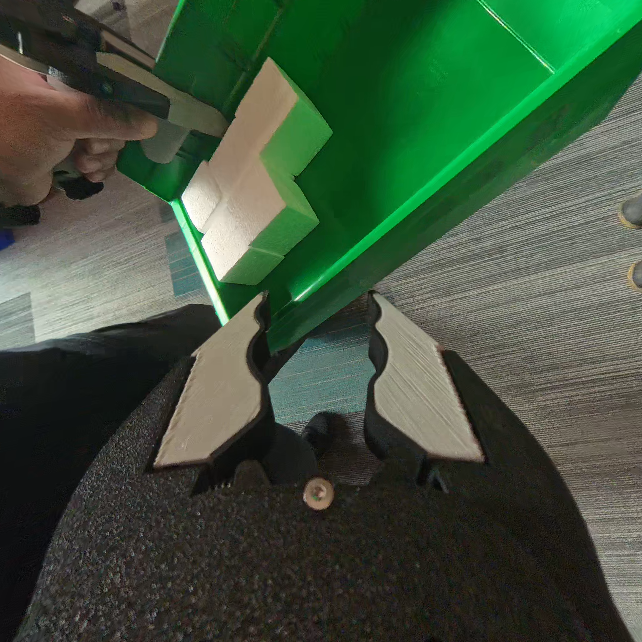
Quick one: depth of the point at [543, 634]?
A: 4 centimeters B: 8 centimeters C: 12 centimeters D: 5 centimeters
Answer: A
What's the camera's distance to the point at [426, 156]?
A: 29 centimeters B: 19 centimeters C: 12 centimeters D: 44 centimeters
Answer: B
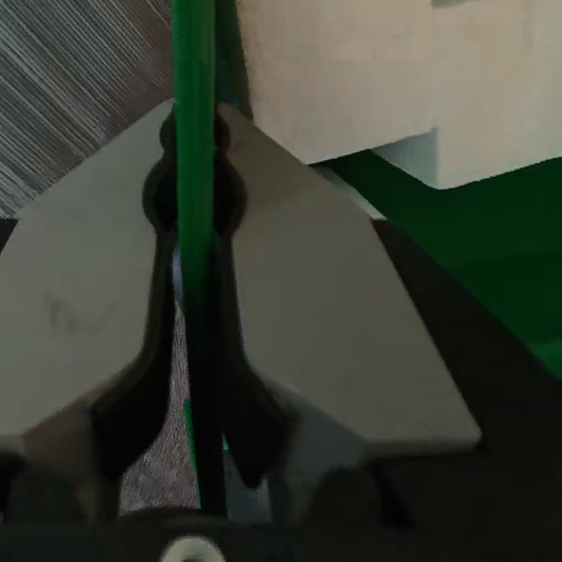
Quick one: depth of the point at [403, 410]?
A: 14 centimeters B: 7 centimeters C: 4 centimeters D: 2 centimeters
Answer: B
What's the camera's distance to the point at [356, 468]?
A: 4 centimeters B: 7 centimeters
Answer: B
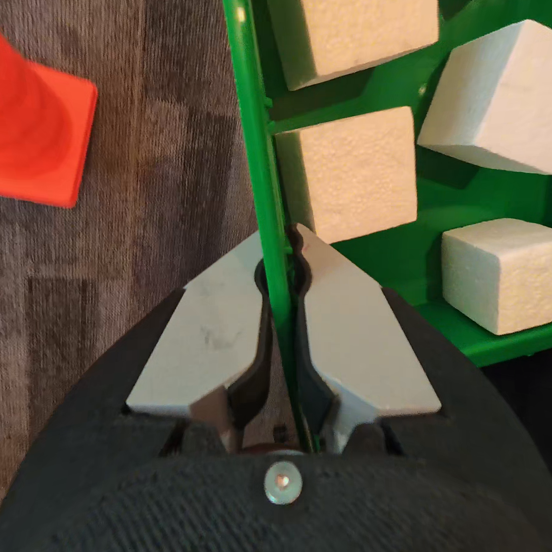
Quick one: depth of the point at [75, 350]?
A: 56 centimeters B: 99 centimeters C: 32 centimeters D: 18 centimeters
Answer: B
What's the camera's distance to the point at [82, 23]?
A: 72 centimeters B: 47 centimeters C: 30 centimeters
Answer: A
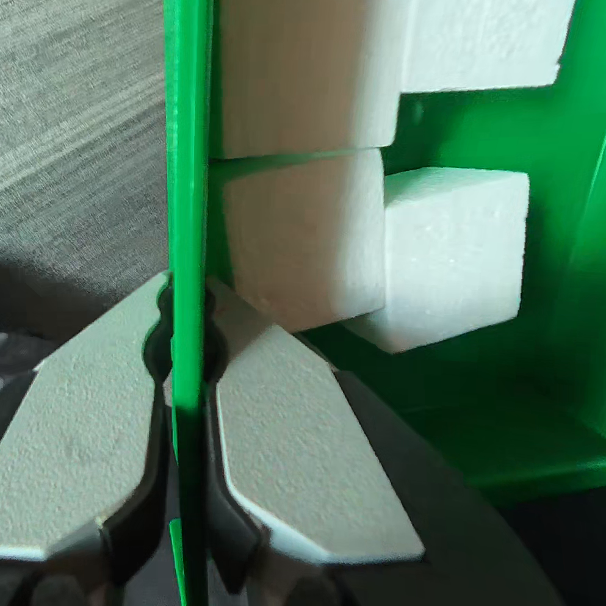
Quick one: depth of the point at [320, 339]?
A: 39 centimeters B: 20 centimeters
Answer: B
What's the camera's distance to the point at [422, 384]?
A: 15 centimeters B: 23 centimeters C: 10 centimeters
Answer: B
